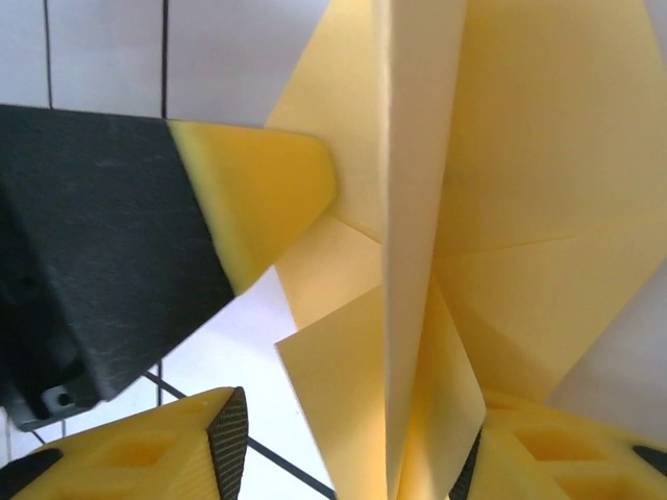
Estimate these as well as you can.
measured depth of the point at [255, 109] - 12.8 cm
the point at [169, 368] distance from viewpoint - 17.3 cm
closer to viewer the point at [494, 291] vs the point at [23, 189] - The point at [23, 189]
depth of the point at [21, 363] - 8.2 cm
